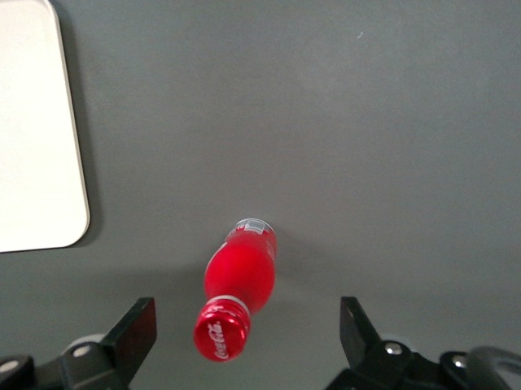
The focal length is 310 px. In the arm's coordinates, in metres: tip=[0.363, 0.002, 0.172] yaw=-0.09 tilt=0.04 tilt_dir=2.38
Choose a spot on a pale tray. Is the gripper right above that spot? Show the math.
Pale tray: at (41, 146)
Where the gripper would land: (253, 263)
Error right in the picture ≈ -0.237 m
Error up in the picture ≈ 0.091 m
Picture right, in the arm's axes = (cos(yaw), sin(yaw)) = (cos(-0.09), sin(-0.09)) = (0.996, -0.090)
Picture up, in the arm's axes = (-sin(yaw), cos(yaw)) = (0.090, 0.996)
Move = error right * picture right + error up * picture up = -0.237 * (0.996, -0.090) + 0.091 * (0.090, 0.996) = (-0.228, 0.112) m
Goal = tip + move = (0.363, 0.002) + (-0.228, 0.112) = (0.135, 0.114) m
Distance to move = sqrt((-0.228)^2 + 0.112^2) = 0.254 m
Lined up (within 0.02 m)? 0.254 >= 0.02, so no
